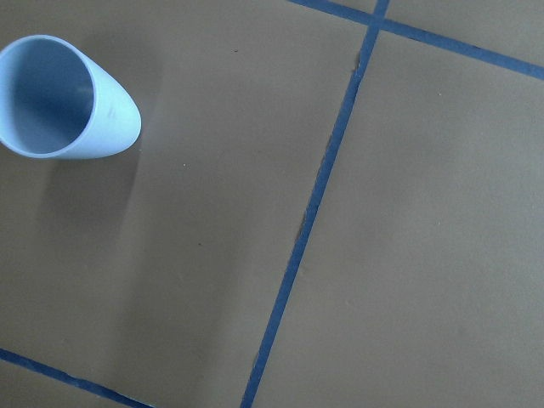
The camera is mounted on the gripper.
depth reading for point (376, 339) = 35.2 centimeters.
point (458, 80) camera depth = 33.9 centimeters.
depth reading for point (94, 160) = 36.0 centimeters.
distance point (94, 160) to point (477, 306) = 36.7 centimeters.
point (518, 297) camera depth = 34.4 centimeters.
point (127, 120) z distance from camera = 31.5 centimeters.
